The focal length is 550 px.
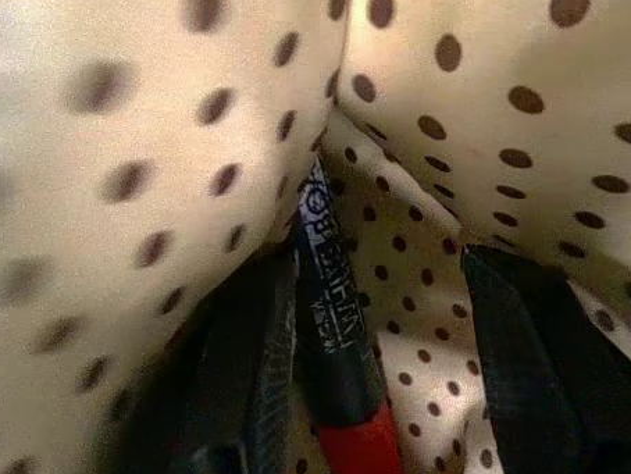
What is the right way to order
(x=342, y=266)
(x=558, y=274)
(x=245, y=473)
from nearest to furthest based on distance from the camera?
(x=245, y=473) < (x=558, y=274) < (x=342, y=266)

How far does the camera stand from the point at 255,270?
8.3 centimetres

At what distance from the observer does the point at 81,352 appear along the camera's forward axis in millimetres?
67

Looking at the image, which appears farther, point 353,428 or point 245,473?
point 353,428

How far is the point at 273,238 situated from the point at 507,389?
0.143 feet

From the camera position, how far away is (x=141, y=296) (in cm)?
6.9

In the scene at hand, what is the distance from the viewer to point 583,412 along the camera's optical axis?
0.199 feet

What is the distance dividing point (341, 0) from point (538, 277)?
49 millimetres

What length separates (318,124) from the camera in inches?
3.31

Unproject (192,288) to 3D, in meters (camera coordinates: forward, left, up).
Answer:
(0.076, 0.017, -0.007)

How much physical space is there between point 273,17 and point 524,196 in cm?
4.5

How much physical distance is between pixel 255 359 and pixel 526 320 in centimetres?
3.6

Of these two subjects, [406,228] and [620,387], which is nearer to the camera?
[620,387]

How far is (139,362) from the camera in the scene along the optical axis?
7.6cm

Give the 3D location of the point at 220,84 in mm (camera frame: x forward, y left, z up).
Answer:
(61, 10, 17)

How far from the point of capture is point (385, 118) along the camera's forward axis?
0.085 metres

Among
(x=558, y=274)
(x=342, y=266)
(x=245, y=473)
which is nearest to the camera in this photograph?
(x=245, y=473)

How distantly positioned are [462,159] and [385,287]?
0.059 m

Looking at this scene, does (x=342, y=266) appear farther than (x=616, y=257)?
Yes

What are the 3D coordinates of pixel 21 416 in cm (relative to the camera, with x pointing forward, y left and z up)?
(6.3, 3.3, -2.0)

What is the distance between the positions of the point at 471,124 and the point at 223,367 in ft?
0.148

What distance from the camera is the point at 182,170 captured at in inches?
2.50

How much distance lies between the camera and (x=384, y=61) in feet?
0.249
